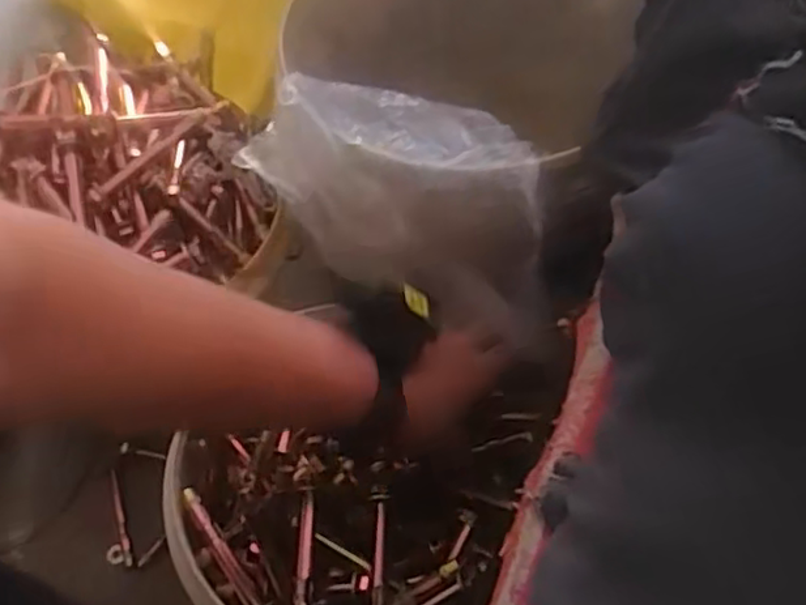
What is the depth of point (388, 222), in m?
0.50
